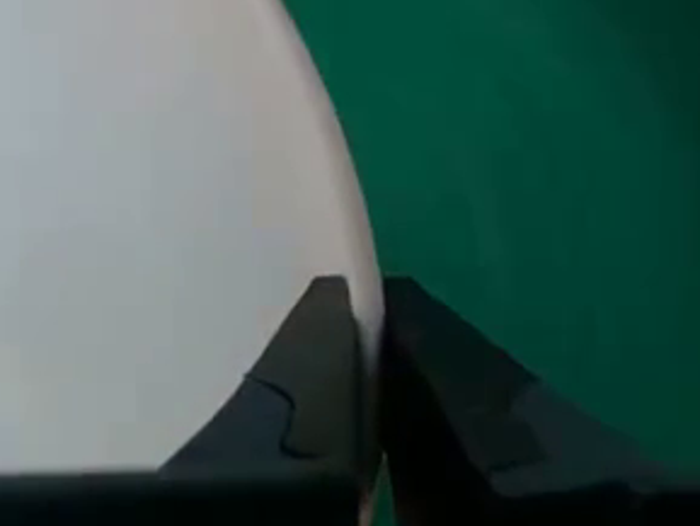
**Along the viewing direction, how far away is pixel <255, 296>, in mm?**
roughly 117 mm

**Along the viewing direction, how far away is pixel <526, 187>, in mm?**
roughly 168 mm

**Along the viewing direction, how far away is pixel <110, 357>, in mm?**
roughly 133 mm

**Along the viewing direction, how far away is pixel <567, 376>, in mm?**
roughly 154 mm

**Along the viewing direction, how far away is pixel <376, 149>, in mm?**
roughly 187 mm

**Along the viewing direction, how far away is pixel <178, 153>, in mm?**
roughly 119 mm

